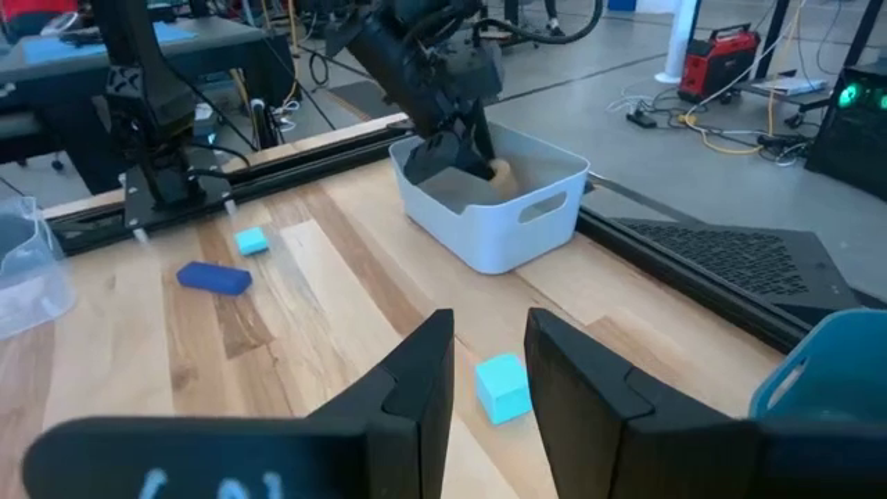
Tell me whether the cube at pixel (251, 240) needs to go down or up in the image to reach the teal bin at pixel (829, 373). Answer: down
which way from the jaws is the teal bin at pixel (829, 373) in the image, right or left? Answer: right
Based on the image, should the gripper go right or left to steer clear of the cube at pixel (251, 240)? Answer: right
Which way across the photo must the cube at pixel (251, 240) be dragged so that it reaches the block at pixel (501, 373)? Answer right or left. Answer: right
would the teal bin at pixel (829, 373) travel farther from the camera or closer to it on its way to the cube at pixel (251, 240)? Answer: farther
